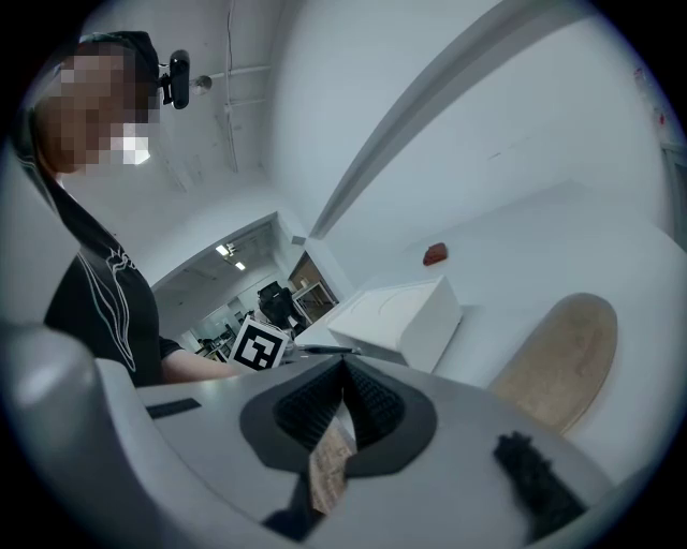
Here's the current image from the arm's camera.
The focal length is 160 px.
<question>Is it more than 2 feet from the camera to the point at (452,298)?</question>
<answer>no</answer>
<question>Is it more than 30 feet from the camera to the point at (212,342)?</question>
<answer>no</answer>
<question>Is it more than 2 feet from the camera to the point at (224,145)?</question>
<answer>yes</answer>
<question>Is it more than 8 feet from the camera to the point at (400,203)?</question>
<answer>no</answer>
<question>Is it more than 1.3 feet from the camera to the point at (371,337)?</question>
<answer>no</answer>
<question>Is it more than 4 feet from the camera to the point at (206,190)?</question>
<answer>yes</answer>
<question>Estimate depth: the point at (289,218).</question>
<answer>roughly 7.4 feet</answer>
